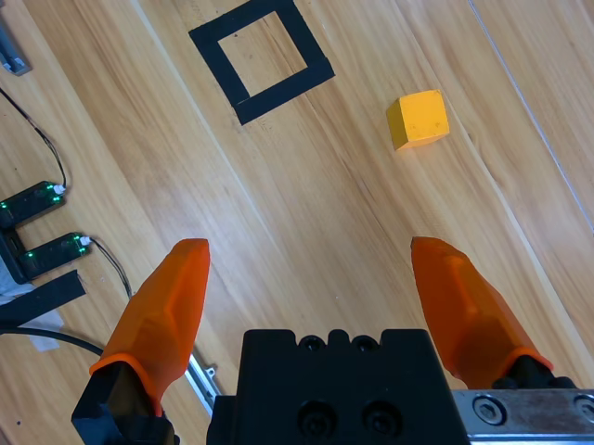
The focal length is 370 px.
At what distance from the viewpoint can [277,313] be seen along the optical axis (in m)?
0.347

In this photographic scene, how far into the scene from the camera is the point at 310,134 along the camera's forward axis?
34.7cm

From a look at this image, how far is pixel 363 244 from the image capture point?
0.350 metres

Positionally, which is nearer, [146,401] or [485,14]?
[146,401]

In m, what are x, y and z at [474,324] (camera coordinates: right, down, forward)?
(0.051, 0.027, 0.104)

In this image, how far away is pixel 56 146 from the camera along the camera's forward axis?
0.334 metres

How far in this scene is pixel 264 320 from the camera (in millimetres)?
346

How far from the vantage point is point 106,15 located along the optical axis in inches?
13.20

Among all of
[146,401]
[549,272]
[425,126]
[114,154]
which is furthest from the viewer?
[549,272]

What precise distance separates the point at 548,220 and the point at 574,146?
0.078 m

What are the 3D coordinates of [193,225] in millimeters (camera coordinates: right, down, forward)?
(-97, -4, 341)

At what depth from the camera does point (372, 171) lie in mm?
350

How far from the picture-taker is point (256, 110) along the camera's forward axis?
1.128 feet

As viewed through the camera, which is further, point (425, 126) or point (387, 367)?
point (425, 126)

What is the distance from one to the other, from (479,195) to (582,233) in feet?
0.374

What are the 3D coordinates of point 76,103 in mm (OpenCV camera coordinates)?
(-205, -118, 334)

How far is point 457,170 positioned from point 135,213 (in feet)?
1.022

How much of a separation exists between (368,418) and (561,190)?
1.288 feet

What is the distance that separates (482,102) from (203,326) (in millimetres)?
347

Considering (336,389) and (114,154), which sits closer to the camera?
(336,389)

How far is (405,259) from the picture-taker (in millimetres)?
353

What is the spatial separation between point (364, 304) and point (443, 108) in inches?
7.56

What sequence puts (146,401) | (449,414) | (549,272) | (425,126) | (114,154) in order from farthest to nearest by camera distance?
(549,272) > (114,154) > (425,126) > (146,401) > (449,414)
